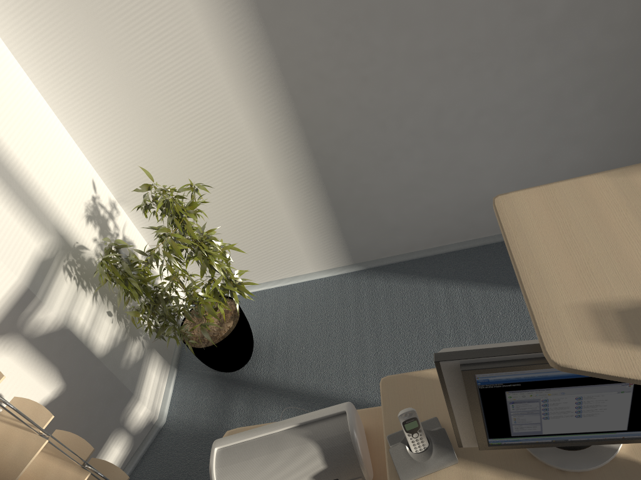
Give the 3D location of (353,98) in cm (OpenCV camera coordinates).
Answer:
(15, -63, 246)

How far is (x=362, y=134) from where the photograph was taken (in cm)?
258

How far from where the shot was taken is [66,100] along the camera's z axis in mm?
2472

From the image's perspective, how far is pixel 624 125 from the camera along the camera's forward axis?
8.34 ft

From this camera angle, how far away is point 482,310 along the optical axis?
8.95 ft

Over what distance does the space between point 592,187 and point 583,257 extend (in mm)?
186

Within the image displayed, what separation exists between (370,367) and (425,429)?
4.24 feet

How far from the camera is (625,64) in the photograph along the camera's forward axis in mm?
2339

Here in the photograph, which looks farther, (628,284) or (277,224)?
(277,224)

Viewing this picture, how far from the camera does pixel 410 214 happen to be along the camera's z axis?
2920mm

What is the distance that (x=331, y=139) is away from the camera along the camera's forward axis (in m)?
2.61

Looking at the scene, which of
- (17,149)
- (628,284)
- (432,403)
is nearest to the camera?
(628,284)

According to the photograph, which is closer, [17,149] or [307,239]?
[17,149]

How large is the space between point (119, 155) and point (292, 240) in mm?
990

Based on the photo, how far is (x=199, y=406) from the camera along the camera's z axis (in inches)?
111

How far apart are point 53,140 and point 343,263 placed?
1.60 meters

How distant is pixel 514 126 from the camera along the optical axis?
2.55m

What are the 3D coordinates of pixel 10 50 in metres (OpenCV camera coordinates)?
(-1.29, -0.79, 2.31)

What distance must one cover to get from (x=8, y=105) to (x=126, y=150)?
541mm

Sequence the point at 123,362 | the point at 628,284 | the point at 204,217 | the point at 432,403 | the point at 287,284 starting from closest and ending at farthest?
the point at 628,284 → the point at 432,403 → the point at 123,362 → the point at 204,217 → the point at 287,284

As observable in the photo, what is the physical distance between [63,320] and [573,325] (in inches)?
80.2

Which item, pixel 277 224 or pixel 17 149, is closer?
pixel 17 149

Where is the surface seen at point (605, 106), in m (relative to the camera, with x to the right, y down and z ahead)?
(1.27, -0.60, 2.48)
